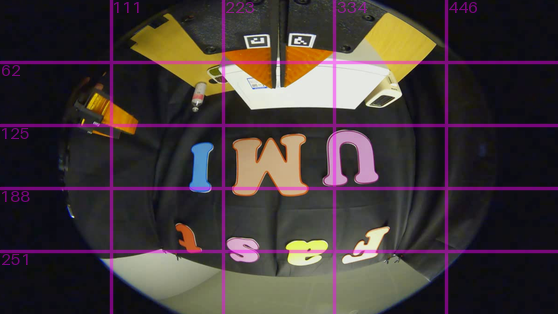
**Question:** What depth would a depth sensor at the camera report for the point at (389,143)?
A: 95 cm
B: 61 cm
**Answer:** B

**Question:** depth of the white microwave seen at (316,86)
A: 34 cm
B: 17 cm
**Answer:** A

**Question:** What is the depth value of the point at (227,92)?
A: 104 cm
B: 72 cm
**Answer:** B

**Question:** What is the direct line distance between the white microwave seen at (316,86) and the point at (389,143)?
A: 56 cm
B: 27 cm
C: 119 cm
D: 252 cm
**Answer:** A

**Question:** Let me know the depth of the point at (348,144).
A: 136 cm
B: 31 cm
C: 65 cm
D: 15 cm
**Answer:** C

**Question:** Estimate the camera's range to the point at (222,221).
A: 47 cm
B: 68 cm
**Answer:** B

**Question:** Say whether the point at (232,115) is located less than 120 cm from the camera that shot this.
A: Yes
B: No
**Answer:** A

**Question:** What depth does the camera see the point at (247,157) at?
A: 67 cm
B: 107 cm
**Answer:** A

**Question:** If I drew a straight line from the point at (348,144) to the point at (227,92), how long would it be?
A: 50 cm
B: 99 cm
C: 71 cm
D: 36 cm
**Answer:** C

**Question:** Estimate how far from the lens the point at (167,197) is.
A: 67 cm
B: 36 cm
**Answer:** A

